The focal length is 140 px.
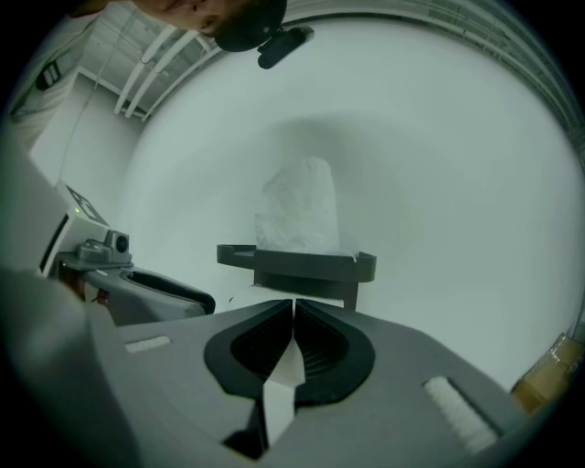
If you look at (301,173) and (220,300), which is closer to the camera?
(301,173)

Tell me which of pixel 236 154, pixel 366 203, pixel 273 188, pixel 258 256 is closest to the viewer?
pixel 258 256

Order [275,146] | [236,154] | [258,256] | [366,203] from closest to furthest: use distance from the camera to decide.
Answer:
[258,256] < [366,203] < [275,146] < [236,154]

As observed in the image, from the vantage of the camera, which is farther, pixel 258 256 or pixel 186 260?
pixel 186 260

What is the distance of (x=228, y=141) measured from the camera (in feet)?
0.934

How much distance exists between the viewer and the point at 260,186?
24.1cm

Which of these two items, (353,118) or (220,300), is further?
(220,300)

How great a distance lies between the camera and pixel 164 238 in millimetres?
333

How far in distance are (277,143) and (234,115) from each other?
0.671 ft

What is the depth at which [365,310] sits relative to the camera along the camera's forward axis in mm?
171

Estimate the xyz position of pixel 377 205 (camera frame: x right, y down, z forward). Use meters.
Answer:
(0.120, -0.037, 0.178)

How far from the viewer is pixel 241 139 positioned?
27.1cm

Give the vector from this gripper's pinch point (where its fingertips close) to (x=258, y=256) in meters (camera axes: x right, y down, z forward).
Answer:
(-0.026, -0.030, 0.017)

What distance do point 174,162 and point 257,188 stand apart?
1.396ft

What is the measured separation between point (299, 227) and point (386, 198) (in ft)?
0.476

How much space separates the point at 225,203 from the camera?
0.865ft

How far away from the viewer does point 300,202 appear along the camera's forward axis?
0.127 metres

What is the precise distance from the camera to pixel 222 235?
258 mm

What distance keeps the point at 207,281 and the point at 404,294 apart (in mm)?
362

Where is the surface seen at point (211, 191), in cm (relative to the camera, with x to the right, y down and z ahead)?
(-18.8, -9.1, 28.1)

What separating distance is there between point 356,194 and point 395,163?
0.273ft

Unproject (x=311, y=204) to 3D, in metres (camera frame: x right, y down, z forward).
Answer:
(0.016, -0.025, 0.126)

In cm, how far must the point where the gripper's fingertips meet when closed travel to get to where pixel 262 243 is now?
5.7

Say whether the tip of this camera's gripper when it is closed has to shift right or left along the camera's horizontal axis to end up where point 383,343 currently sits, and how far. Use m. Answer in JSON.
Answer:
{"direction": "right", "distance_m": 0.048}

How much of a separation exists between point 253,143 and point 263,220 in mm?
214

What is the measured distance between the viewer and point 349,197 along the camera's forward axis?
7.57 inches

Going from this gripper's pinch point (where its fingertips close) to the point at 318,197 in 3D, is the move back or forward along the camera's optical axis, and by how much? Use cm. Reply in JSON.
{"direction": "forward", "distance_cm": 2.2}
